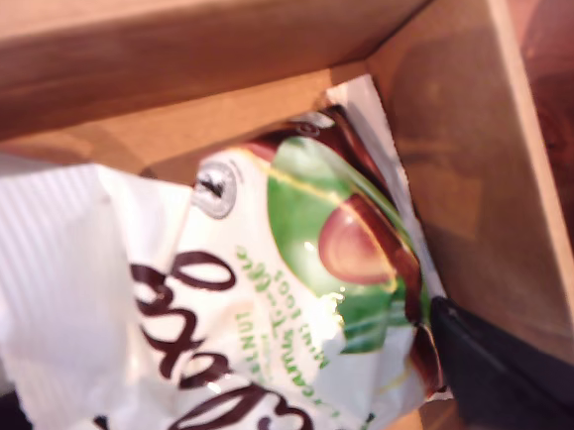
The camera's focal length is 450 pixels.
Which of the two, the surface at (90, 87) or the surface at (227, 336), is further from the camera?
the surface at (90, 87)

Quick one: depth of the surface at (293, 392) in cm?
~10 centimeters

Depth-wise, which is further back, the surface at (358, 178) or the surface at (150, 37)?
the surface at (358, 178)

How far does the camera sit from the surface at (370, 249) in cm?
~11 centimeters

